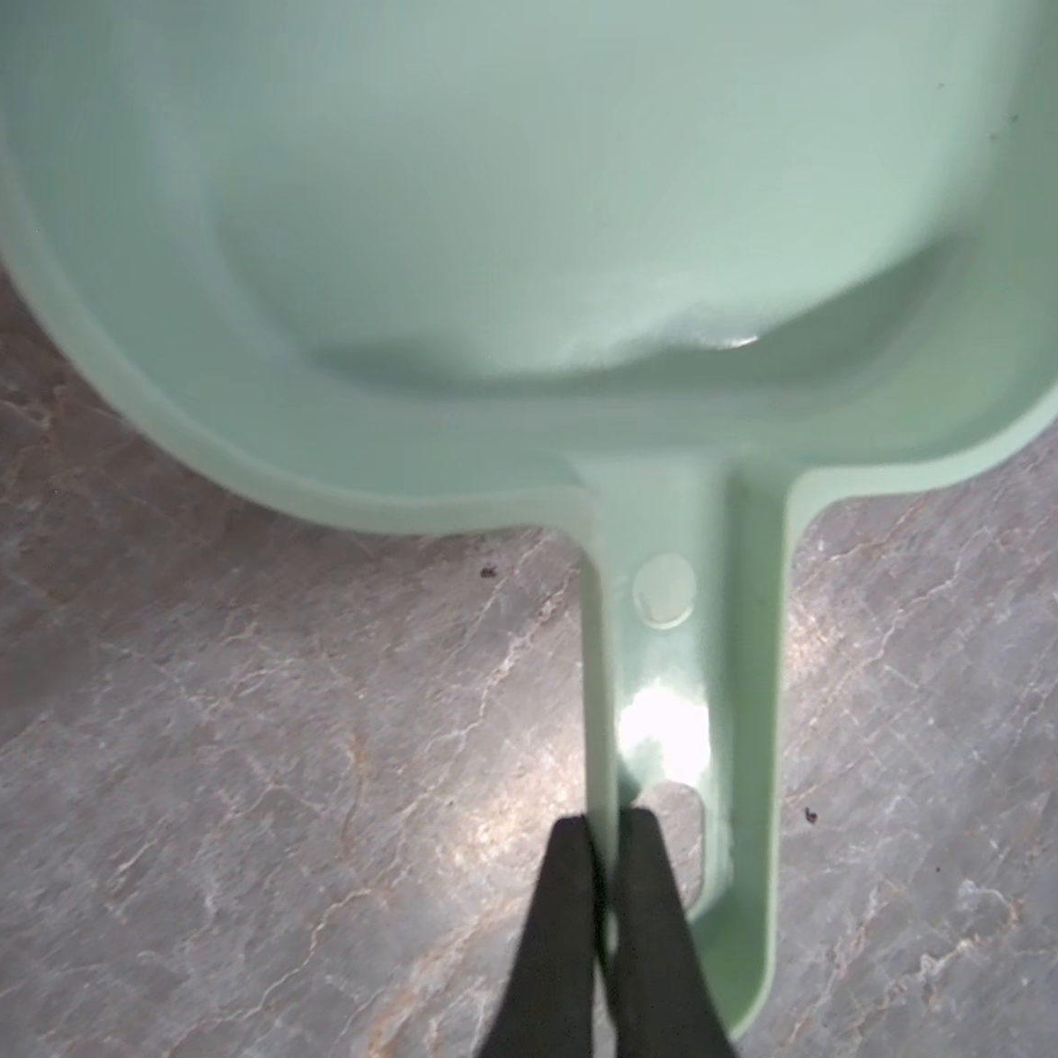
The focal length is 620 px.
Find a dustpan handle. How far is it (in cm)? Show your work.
Position in the image: (697, 623)
Edge pixels: (586, 743), (777, 750)
Span in the image = √((777 - 586)² + (750 - 743)²) = 191 px
True span ≈ 2.7 cm
Distance from the camera = focal length · true span / span in the image = 620 · 2.7 / 191 = 8.8 cm
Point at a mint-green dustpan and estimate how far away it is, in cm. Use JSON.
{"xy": [629, 256], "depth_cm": 10.9}
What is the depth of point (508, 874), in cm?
15.6
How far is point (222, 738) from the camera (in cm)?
13.6
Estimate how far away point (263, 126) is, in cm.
9.5
